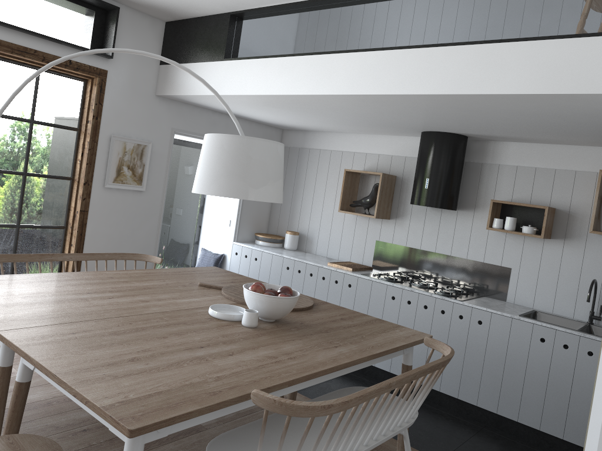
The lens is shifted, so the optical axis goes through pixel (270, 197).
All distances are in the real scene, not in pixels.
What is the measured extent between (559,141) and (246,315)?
3.12 meters

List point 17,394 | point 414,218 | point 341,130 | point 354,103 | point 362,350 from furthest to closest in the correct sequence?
point 341,130, point 414,218, point 354,103, point 362,350, point 17,394

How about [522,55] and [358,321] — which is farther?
[358,321]

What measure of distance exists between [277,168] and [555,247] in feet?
9.97

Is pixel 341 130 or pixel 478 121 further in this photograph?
pixel 341 130

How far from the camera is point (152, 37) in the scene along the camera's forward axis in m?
4.81

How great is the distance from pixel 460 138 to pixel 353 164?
4.31 ft

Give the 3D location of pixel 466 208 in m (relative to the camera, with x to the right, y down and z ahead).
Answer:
(1.81, 0.10, 4.82)

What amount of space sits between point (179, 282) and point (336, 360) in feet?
4.72

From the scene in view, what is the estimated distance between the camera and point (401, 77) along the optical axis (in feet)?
10.7

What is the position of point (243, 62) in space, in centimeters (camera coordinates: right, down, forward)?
(-23, -109, 418)

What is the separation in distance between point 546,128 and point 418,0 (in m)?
1.35

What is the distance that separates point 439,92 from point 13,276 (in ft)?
8.82

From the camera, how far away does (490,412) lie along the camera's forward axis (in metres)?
4.02

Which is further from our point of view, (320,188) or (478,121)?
(320,188)

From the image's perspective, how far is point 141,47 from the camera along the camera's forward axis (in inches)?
187

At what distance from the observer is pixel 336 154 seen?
5809 mm

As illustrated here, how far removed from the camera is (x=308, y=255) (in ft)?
18.8

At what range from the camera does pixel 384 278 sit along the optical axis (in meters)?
4.75

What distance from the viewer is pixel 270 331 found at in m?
2.61

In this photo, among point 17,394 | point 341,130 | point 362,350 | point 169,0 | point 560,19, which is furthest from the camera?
point 341,130

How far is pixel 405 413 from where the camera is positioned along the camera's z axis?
2.39 meters

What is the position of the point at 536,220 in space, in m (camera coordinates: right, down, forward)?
(2.26, 0.19, 4.42)
